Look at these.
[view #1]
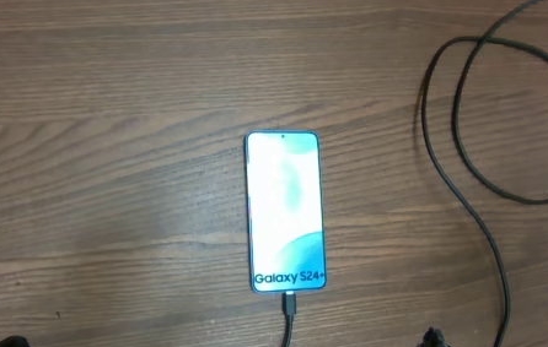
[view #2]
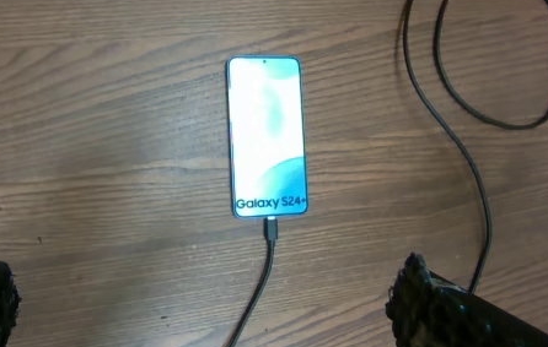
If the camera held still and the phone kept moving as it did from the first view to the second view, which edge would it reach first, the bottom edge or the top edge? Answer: the top edge
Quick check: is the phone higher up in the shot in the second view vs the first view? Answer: yes
